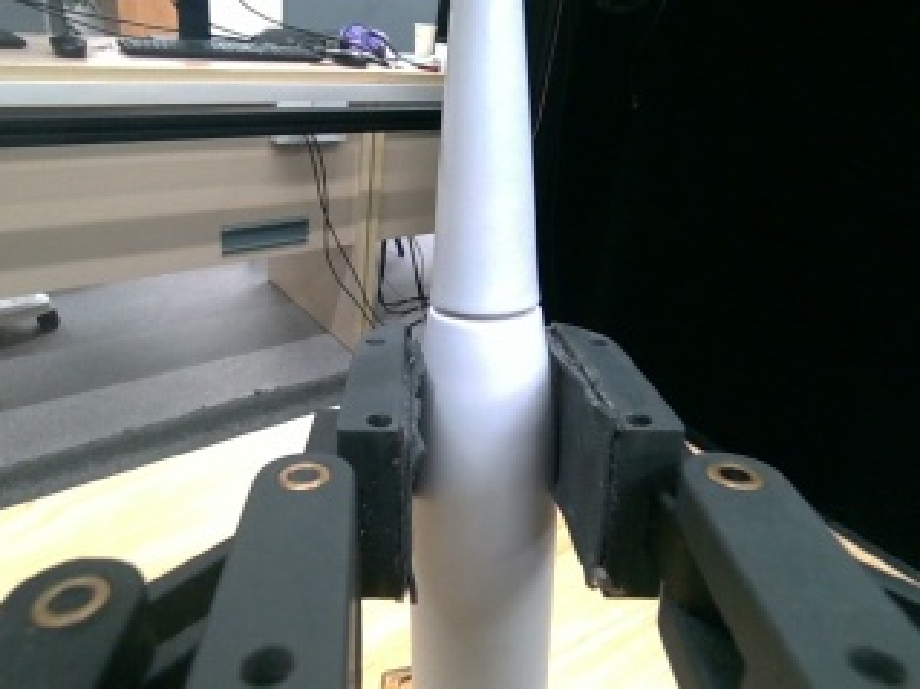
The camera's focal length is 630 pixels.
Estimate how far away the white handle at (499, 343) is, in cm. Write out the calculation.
Real span ≈ 1.8 cm
Edges: (425, 343), (543, 343)
Apparent span = 543 - 425 = 118 px
Depth = focal length * real span / apparent span = 630 * 1.8 / 118 = 9.6 cm
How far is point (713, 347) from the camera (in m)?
0.974
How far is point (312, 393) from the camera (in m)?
1.493
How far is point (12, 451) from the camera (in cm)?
121.9
